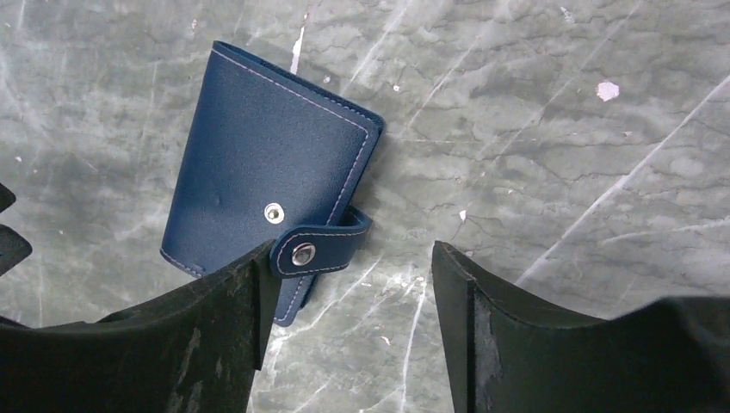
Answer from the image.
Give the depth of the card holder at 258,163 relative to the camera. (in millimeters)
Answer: 151 millimeters
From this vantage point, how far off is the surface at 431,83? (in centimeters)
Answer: 14.4 centimeters
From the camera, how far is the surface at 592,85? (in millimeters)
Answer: 132 millimeters
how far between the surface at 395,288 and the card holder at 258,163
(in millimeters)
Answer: 83 millimeters
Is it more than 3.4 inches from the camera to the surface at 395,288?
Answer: Yes
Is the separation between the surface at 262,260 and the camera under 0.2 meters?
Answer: Yes
